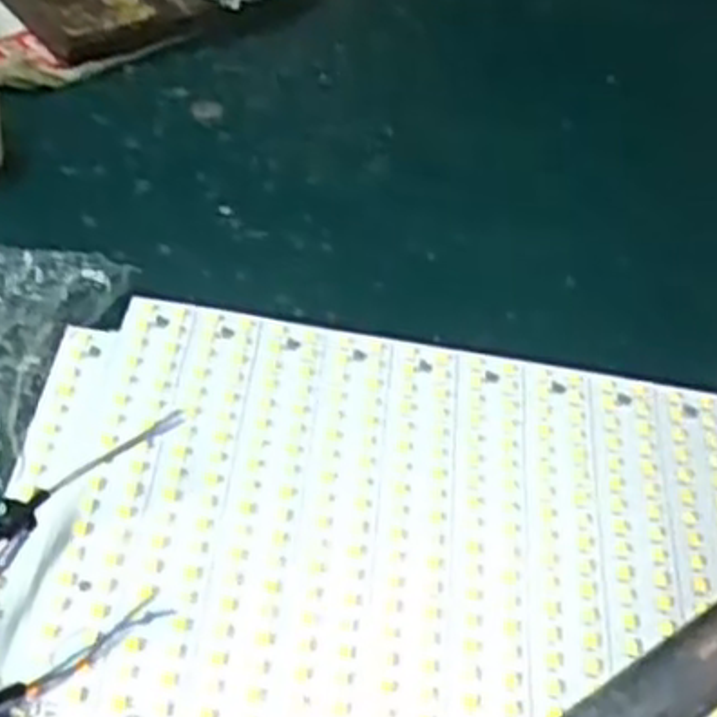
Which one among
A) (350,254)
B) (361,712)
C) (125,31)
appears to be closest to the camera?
(361,712)

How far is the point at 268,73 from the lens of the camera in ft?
1.461

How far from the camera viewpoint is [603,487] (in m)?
0.310

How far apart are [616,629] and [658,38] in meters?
0.288

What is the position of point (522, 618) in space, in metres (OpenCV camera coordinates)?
(0.037, 0.059, 0.277)

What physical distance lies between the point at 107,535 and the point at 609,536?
0.394 feet

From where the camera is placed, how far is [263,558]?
0.277m

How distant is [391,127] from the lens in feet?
1.432

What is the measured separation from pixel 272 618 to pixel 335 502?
3.7cm

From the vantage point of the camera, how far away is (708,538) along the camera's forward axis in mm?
302

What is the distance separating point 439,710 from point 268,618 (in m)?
0.041

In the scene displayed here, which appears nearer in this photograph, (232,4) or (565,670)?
(565,670)

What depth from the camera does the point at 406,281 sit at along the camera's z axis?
37.8 centimetres

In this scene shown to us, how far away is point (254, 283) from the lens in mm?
363

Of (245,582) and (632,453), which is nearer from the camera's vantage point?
(245,582)

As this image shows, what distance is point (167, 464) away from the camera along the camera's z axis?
0.959 feet

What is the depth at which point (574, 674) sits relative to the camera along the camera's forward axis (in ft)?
0.882

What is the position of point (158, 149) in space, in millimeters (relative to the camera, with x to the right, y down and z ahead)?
(-66, -69, 401)

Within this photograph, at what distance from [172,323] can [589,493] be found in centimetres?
11.7

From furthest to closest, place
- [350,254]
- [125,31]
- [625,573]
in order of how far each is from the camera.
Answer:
[125,31] → [350,254] → [625,573]

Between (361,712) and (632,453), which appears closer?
(361,712)

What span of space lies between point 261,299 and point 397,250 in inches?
2.05

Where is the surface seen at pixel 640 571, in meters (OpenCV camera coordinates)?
(0.067, 0.050, 0.292)
